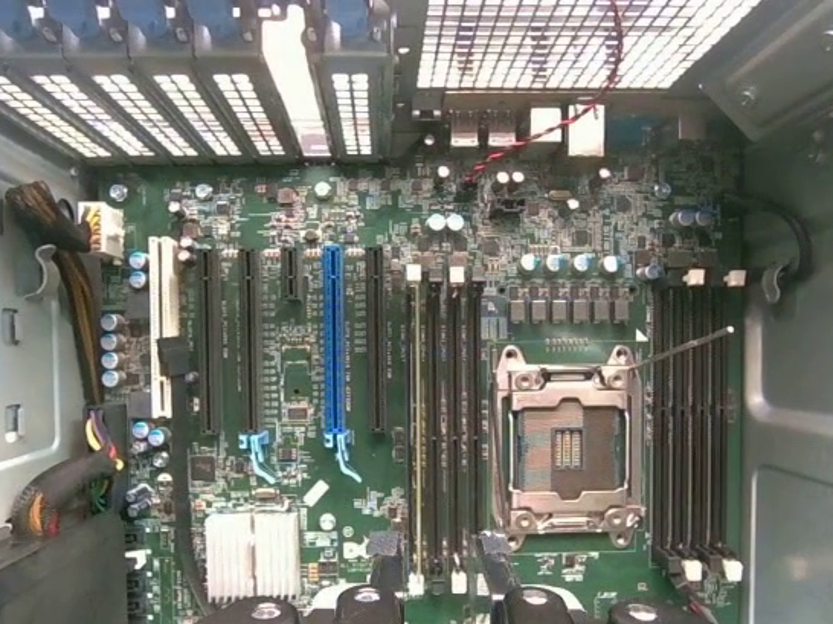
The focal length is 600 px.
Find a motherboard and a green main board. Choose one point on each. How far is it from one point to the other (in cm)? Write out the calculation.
Motherboard: pixel (426, 342), depth ≈ 30.0 cm
Green main board: pixel (620, 220), depth ≈ 30.4 cm
Difference across the image ≈ 11.6 cm
Depth difference = 30.4 − 30.0 = 0.4 cm
Straight-line distance = √(difference across the image² + depth difference²) = √(11.6² + 0.4²) = 11.6 cm
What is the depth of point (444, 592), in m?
0.305
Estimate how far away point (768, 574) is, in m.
0.291
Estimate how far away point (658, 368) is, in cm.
30.3
